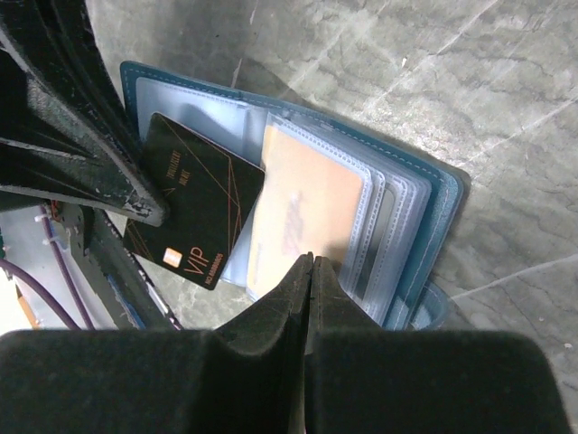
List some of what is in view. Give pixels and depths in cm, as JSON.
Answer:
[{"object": "tan-brown card", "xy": [304, 212], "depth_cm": 15.4}, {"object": "black card", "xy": [191, 203], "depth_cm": 19.0}]

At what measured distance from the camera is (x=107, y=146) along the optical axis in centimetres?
17.2

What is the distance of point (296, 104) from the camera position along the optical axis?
16.5 centimetres

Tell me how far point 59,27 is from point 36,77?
0.081 feet

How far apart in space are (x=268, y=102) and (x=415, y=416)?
0.510ft

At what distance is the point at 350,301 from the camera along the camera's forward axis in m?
0.096

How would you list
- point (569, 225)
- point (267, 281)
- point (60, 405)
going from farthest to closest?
point (267, 281)
point (569, 225)
point (60, 405)

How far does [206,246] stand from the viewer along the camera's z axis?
0.661ft

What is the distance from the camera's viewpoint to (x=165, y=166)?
0.606 feet

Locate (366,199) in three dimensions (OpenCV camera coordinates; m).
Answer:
(0.026, -0.006, 0.131)

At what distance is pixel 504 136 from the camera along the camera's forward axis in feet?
0.360

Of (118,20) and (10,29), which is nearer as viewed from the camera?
(10,29)

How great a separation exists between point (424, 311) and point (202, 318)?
0.617 feet

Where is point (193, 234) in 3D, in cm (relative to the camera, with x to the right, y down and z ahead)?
(-4.6, 0.9, 19.9)

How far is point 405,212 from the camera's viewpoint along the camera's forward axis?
127mm

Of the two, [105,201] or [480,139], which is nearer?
[480,139]

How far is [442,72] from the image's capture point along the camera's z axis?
0.118 metres

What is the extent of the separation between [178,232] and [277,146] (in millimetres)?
76
